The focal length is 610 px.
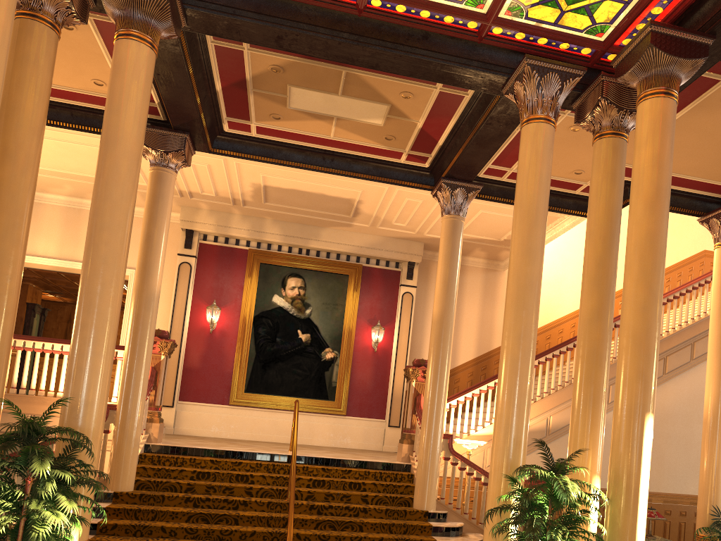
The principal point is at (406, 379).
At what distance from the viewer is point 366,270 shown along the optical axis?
14026 mm

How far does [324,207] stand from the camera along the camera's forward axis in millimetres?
12206

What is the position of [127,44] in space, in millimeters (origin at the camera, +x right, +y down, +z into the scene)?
(-2536, -2965, 5422)

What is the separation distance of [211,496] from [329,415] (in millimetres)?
5322

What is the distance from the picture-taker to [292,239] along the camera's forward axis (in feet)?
43.8

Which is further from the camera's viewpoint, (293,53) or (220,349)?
(220,349)

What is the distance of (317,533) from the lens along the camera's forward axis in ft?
26.4

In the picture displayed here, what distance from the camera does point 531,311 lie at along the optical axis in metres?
6.09

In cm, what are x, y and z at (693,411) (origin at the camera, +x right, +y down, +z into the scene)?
(540, 59, 1160)

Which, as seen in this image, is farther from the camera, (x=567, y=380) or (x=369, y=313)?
(x=369, y=313)

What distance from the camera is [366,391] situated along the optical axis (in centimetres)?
1388

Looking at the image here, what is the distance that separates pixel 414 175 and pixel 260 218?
4840 millimetres

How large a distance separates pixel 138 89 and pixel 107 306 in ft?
6.44

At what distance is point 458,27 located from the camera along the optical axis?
6.18 metres

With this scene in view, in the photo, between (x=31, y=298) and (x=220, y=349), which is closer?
(x=220, y=349)

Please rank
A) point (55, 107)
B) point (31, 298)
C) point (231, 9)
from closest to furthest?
point (231, 9), point (55, 107), point (31, 298)

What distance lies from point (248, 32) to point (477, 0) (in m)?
2.28

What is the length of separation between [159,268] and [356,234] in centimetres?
587

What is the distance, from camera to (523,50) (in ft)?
20.9

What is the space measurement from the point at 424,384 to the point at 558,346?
260cm

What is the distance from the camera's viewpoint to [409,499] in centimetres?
920

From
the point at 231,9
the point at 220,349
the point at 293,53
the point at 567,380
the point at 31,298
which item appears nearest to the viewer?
the point at 231,9

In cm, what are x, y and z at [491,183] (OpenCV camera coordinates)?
(128, -316, 987)
